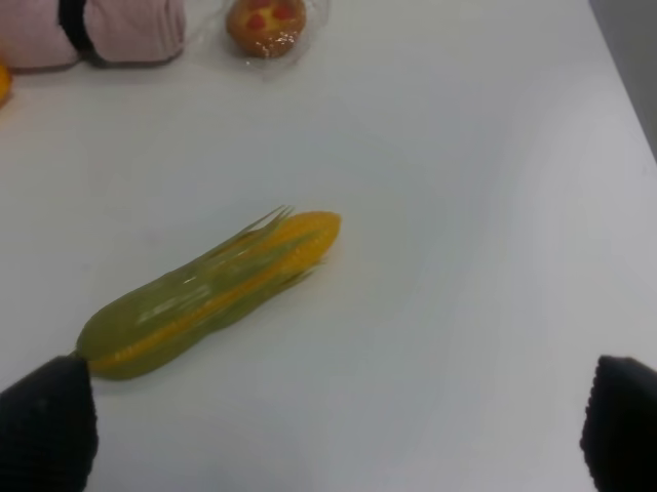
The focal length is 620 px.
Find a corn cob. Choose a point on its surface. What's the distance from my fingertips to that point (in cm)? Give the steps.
Where the fingertips would meet: at (343, 402), depth ≈ 12.0 cm
Corn cob: at (205, 292), depth ≈ 38.8 cm
Forward = object depth - fingertip depth = 38.8 - 12.0 = 26.8 cm
Right of the fingertips ≈ -8.0 cm
Down from the fingertips ≈ -0.1 cm
Straight-line distance = sqrt(forward^2 + right^2 + down^2) = sqrt(26.8^2 + (-8.0)^2 + (-0.1)^2) = 28.0 cm
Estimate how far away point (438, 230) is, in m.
0.462
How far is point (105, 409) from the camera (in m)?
0.384
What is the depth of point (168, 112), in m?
0.538
